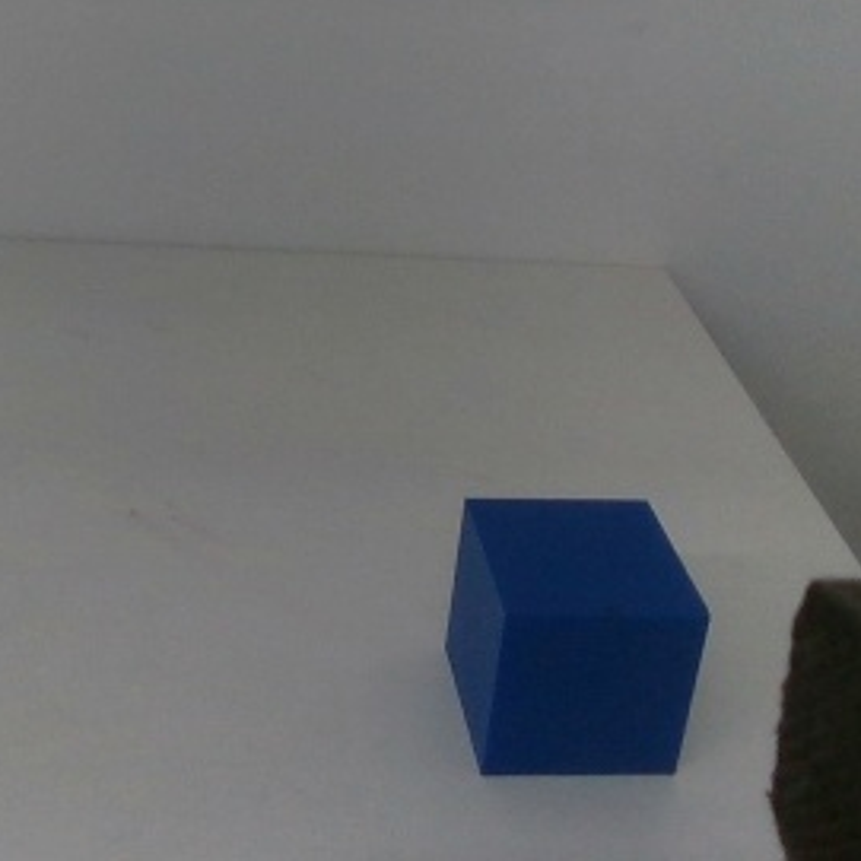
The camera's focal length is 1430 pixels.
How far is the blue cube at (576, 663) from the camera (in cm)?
35.1
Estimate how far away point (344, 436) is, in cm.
50.8
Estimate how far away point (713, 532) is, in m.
0.47
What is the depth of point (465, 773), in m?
0.36
